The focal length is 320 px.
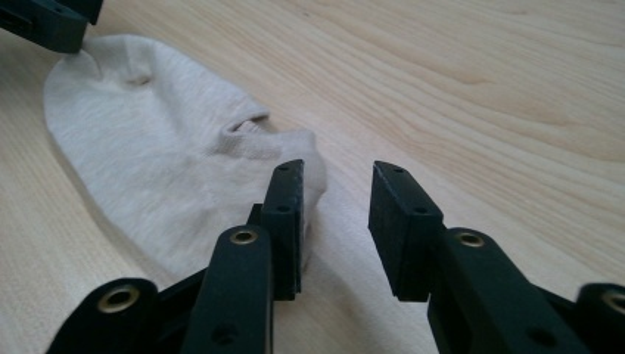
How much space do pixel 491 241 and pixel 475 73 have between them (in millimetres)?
167

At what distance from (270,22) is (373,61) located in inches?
3.33

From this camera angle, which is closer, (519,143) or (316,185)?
(316,185)

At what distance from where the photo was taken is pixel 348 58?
8.27 inches

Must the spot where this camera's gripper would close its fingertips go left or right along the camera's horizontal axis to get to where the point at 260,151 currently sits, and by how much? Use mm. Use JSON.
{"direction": "left", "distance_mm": 30}

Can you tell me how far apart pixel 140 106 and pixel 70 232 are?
0.069m

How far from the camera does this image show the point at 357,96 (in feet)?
0.620

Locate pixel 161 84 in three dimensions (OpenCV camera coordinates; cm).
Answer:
(-7.9, -4.8, 16.8)

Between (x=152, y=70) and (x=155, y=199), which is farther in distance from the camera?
(x=152, y=70)

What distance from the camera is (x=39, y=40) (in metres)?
0.159

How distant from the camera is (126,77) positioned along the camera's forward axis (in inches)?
7.06

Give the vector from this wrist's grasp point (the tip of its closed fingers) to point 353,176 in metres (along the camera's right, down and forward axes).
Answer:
(0.011, -0.007, 0.044)

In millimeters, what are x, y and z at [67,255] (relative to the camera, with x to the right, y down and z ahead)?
(-103, 33, 134)

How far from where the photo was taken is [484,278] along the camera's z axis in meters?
0.058

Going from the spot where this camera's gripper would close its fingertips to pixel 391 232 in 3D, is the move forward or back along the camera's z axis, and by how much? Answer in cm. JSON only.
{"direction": "back", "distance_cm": 3.0}

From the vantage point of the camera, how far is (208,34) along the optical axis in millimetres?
227

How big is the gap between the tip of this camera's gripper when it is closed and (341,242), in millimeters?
33

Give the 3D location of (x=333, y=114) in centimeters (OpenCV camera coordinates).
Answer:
(1.2, -3.5, 18.1)

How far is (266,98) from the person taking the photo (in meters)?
0.189

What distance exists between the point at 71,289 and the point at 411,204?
13.5cm

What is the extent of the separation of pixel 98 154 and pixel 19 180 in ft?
0.170

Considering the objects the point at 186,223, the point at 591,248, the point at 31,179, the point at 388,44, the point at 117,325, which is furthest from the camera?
the point at 388,44

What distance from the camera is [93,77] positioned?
0.590ft

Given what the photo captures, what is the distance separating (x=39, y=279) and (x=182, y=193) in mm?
72

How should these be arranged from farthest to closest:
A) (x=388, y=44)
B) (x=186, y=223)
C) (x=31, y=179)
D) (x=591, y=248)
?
(x=388, y=44) > (x=31, y=179) > (x=591, y=248) > (x=186, y=223)

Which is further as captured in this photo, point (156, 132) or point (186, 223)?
point (156, 132)

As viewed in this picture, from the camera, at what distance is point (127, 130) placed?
0.510 feet
